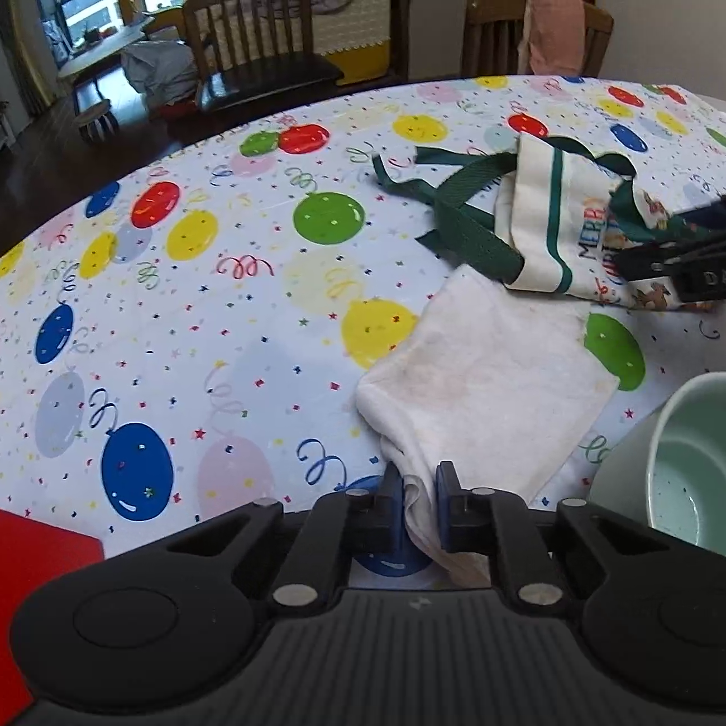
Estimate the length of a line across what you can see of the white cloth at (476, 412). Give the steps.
True span ≈ 8.9 cm
Endpoints: (389, 354), (559, 467)
Span in pixels = √((559 − 389)² + (467 − 354)²) = 204 px
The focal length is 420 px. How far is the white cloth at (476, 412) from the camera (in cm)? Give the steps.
Distance = focal length × true span / span in pixels = 420 × 8.9 / 204 = 18.3 cm
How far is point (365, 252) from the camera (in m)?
0.224
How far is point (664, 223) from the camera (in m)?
0.191
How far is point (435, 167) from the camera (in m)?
0.263
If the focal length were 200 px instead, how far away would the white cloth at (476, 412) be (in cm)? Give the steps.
Distance = focal length × true span / span in pixels = 200 × 8.9 / 204 = 8.7 cm
